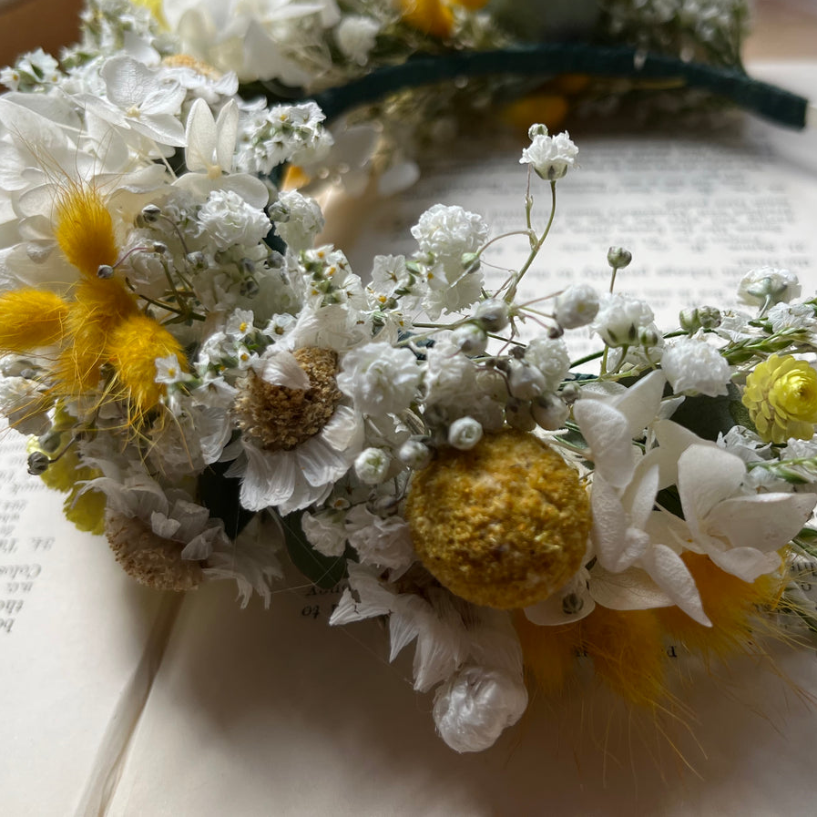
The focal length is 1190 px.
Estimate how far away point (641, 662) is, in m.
0.174
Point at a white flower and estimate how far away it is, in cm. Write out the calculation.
Pixel: (638, 547)
Endpoints: (620, 485), (658, 607)
Span in the image = √((658 − 620)² + (607 − 485)²) = 128 px
Physical span ≈ 1.7 cm
Distance from the camera = focal length × physical span ÷ span in the image = 1190 × 1.7 ÷ 128 = 15.8 cm
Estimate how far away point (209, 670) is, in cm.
19.1
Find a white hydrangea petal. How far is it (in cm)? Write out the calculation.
Pixel: (760, 518)
Endpoints: (703, 526), (815, 506)
Span in the image = √((815 − 703)² + (526 − 506)²) = 114 px
Physical span ≈ 1.5 cm
Distance from the camera = focal length × physical span ÷ span in the image = 1190 × 1.5 ÷ 114 = 15.7 cm
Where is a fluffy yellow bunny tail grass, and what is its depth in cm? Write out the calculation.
Pixel: (721, 609)
Endpoints: (669, 636), (782, 579)
Span in the image = √((782 − 669)² + (636 − 579)²) = 127 px
Physical span ≈ 1.9 cm
Distance from the camera = focal length × physical span ÷ span in the image = 1190 × 1.9 ÷ 127 = 17.8 cm
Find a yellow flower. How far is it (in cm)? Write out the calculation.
Pixel: (499, 520)
Endpoints: (408, 498), (587, 539)
Span in the image = √((587 − 408)² + (539 − 498)²) = 184 px
Physical span ≈ 2.4 cm
Distance from the camera = focal length × physical span ÷ span in the image = 1190 × 2.4 ÷ 184 = 15.5 cm
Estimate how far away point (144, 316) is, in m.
0.183
